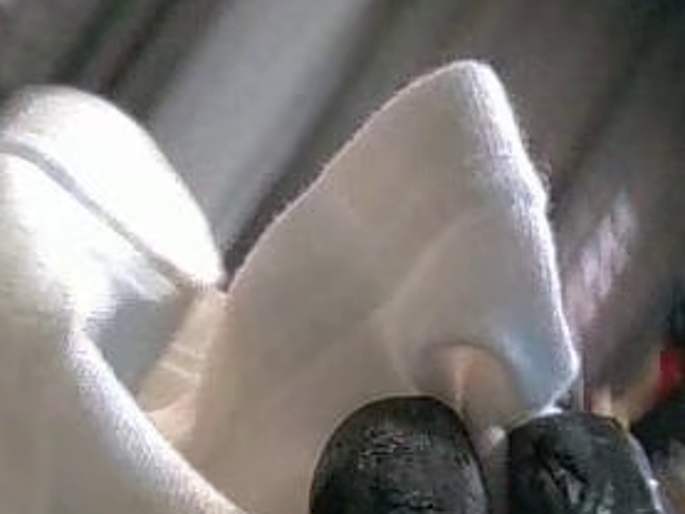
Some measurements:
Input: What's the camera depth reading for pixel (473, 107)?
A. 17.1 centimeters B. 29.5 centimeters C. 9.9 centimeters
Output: C.
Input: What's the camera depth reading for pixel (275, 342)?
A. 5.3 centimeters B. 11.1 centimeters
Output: B.
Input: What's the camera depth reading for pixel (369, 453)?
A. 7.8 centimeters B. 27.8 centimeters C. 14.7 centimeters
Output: A.
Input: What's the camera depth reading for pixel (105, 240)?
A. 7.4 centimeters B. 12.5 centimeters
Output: B.
